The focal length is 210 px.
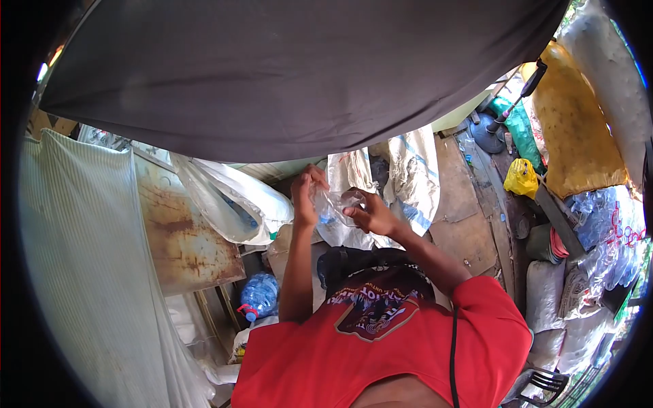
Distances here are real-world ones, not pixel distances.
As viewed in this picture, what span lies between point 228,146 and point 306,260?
1.405ft

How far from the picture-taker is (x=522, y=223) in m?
1.246

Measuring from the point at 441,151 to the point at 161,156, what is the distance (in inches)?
72.94

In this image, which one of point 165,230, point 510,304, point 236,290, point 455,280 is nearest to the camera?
point 510,304

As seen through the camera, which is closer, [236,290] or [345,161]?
[345,161]

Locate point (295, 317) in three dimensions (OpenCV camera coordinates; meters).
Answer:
(-0.095, 0.269, 0.375)

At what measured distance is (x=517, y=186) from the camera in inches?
50.08

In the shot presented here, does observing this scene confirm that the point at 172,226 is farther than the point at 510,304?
Yes

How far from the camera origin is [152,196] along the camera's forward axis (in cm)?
67.6

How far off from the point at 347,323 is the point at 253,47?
0.666 meters

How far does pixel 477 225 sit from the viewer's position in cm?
136.5

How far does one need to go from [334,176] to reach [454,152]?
1.077 metres

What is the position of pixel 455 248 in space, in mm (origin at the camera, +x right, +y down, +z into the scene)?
(837, 424, 1316)

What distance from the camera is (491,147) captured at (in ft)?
4.618

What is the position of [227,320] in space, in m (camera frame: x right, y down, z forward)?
(-0.723, 0.831, 0.996)

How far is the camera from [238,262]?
1.225 meters

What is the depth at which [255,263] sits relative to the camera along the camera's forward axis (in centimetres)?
195.1

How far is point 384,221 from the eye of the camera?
1.303 feet

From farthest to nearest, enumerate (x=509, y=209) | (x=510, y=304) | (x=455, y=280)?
(x=509, y=209) → (x=455, y=280) → (x=510, y=304)

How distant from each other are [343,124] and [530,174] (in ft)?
5.467

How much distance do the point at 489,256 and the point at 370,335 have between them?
5.055ft

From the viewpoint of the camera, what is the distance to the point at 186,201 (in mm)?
930

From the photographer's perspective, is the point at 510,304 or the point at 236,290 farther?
the point at 236,290
